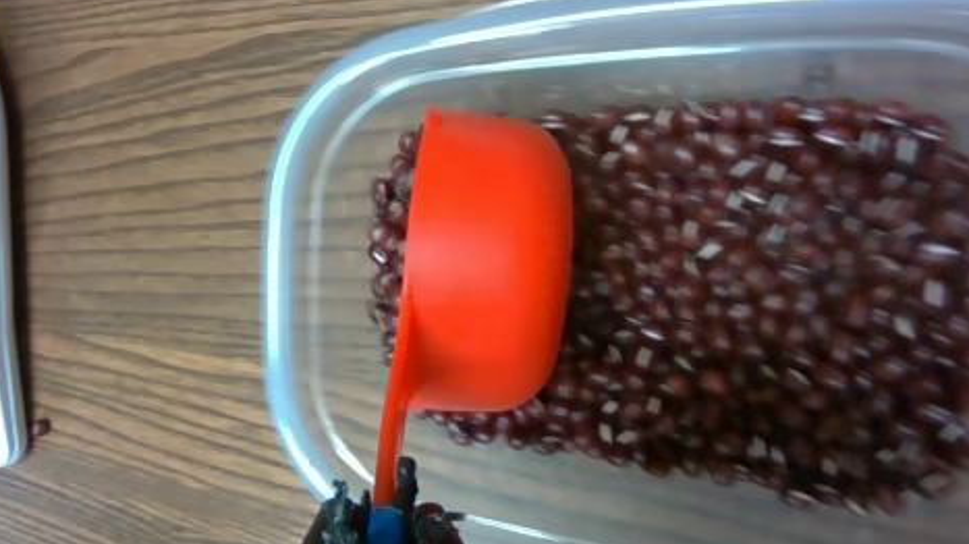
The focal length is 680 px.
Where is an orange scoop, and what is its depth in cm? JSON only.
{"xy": [488, 239], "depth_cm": 13.1}
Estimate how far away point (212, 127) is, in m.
0.252
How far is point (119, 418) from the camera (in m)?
0.283
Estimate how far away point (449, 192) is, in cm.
13.3
